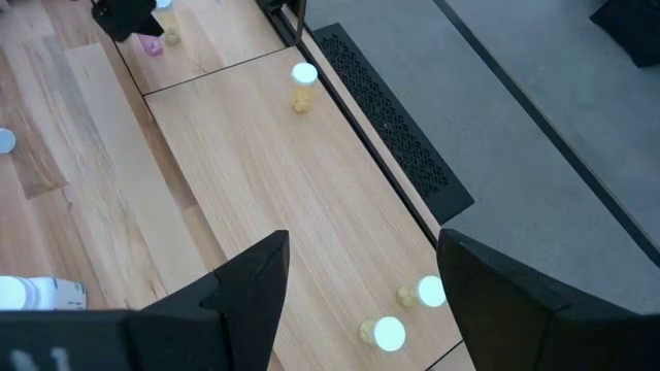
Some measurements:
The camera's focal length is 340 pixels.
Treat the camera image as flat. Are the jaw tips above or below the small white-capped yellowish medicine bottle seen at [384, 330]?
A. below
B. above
B
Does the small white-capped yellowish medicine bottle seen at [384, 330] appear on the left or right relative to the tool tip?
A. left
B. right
B
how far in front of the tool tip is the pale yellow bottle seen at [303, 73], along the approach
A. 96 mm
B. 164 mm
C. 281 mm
C
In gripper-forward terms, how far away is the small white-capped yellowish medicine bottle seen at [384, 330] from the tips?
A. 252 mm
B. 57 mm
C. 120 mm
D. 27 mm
C
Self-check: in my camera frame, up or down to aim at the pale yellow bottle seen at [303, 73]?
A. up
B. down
A
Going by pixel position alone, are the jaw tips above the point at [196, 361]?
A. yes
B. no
A
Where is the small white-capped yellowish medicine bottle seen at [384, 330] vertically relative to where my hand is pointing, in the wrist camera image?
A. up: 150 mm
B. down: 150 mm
B
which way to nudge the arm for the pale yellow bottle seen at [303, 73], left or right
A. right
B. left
B
